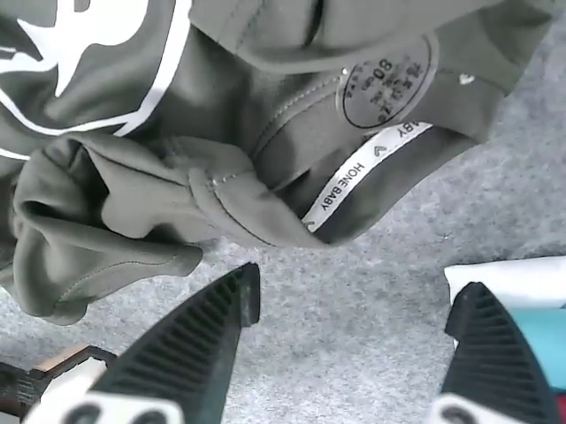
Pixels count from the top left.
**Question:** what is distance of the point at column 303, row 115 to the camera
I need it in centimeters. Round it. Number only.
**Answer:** 14

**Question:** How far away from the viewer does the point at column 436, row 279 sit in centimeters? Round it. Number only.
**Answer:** 19

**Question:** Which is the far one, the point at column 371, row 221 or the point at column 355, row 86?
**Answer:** point at column 371, row 221

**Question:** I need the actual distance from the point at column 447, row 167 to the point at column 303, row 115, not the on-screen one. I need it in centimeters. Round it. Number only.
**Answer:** 6

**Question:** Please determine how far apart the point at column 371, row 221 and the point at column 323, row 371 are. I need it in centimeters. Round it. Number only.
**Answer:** 12

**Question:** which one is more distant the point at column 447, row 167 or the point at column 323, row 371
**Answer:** point at column 323, row 371

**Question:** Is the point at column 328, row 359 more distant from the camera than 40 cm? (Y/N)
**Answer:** N

